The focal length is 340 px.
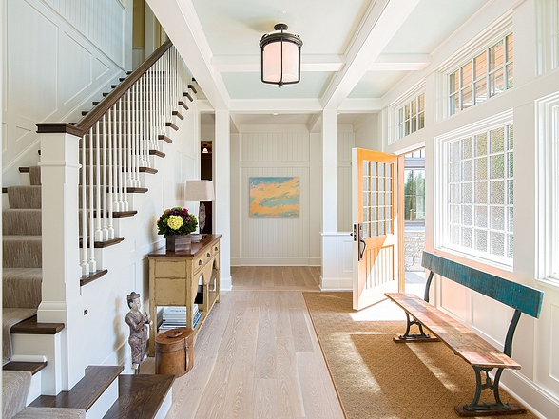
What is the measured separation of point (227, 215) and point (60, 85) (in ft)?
8.91

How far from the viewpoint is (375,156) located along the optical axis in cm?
455

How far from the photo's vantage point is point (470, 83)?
327 centimetres

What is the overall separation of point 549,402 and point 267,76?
3.04 metres

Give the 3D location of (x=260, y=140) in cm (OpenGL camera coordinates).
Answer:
(-42, 146, -715)

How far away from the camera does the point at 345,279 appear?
5.34 metres

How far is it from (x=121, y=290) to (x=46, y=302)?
0.87 metres

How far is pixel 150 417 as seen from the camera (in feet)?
6.02

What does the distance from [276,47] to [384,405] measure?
9.29 ft

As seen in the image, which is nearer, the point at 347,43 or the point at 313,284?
the point at 347,43

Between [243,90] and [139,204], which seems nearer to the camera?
[139,204]

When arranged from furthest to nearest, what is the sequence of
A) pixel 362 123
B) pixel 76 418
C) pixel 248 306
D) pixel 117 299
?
1. pixel 362 123
2. pixel 248 306
3. pixel 117 299
4. pixel 76 418

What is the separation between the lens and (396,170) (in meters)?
4.94

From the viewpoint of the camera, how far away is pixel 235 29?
123 inches

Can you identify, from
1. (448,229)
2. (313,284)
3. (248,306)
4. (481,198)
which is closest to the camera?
(481,198)

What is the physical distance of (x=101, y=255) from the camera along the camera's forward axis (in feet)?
7.49

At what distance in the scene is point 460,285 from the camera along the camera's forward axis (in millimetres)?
3333

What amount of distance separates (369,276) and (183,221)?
8.23ft

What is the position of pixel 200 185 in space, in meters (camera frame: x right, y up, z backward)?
(-0.97, 0.29, -4.11)

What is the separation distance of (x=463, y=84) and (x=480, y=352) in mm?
2484

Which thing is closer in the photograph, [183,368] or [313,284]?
[183,368]

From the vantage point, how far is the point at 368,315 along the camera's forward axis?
4156mm

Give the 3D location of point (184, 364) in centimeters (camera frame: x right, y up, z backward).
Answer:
(-76, -124, -270)
